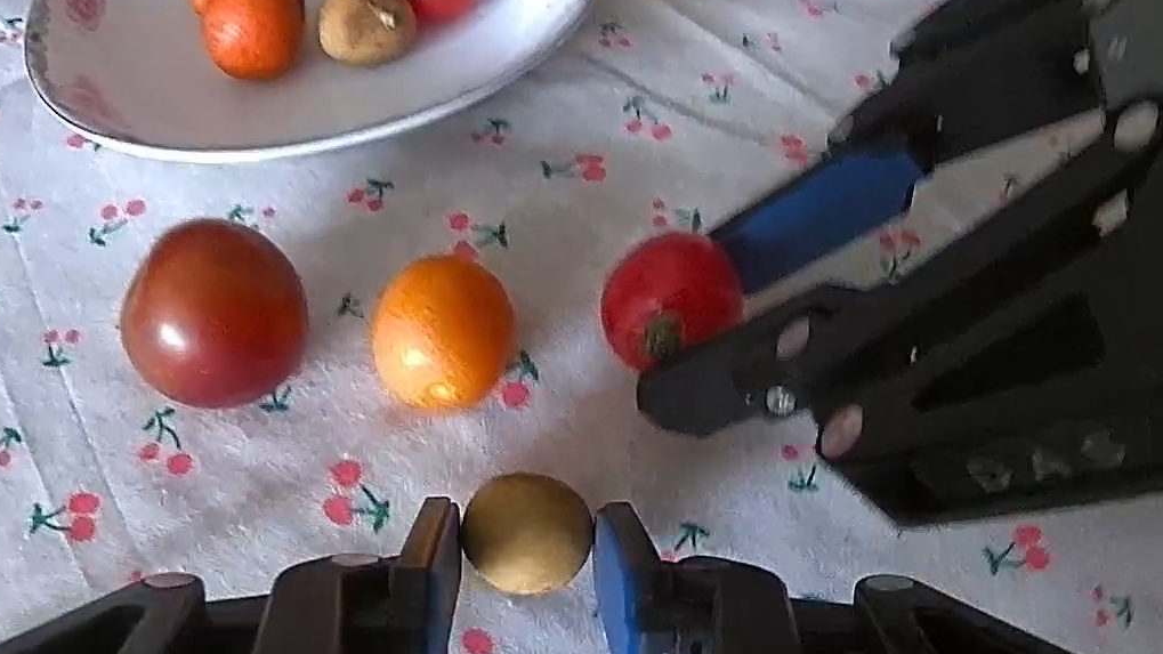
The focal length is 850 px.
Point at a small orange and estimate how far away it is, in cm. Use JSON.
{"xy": [442, 327], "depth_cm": 17.6}
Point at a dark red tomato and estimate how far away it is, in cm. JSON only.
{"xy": [676, 290], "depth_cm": 16.7}
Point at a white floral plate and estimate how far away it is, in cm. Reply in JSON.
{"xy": [118, 58], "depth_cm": 24.2}
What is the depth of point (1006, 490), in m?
0.086
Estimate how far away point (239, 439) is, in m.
0.185
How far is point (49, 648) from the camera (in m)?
0.073
